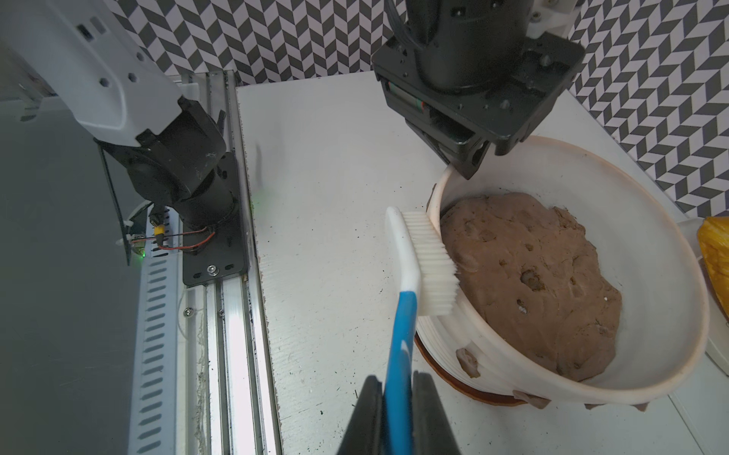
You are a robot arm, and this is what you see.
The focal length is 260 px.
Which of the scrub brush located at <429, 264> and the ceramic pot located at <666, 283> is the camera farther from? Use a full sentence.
Of the scrub brush located at <429, 264> and the ceramic pot located at <666, 283>, the one sitting further away is the ceramic pot.

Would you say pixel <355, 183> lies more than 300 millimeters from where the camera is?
Yes

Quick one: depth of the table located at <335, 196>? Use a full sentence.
From the lens, the table located at <335, 196> is about 383 millimeters away.

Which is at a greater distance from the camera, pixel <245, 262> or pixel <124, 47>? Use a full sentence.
Of pixel <245, 262> and pixel <124, 47>, the one farther from the camera is pixel <245, 262>.

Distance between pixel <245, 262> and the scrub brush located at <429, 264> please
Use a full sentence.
The straight-line distance between pixel <245, 262> and the scrub brush located at <429, 264> is 266 millimeters.

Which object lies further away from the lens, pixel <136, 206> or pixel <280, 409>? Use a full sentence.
As for pixel <136, 206> and pixel <280, 409>, the farther away is pixel <136, 206>.

